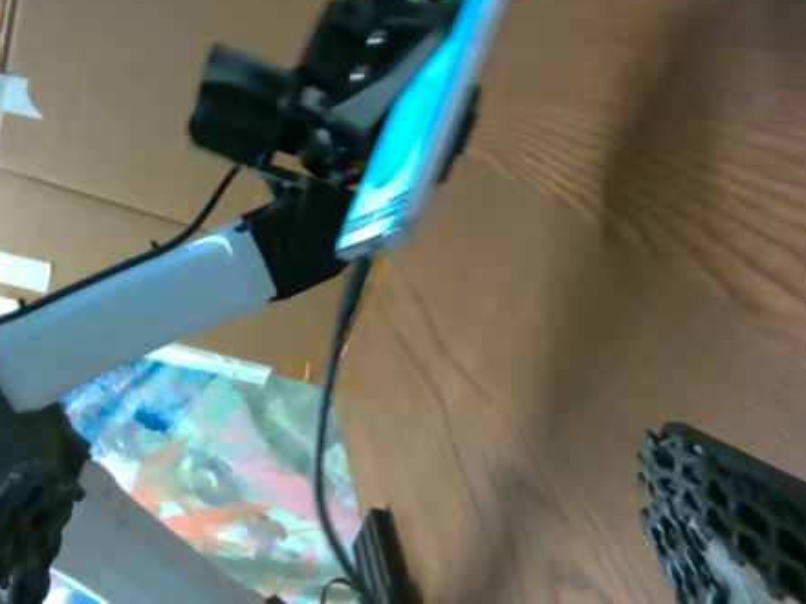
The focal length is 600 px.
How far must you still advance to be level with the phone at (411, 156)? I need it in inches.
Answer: 5 in
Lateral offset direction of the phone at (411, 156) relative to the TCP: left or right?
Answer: right
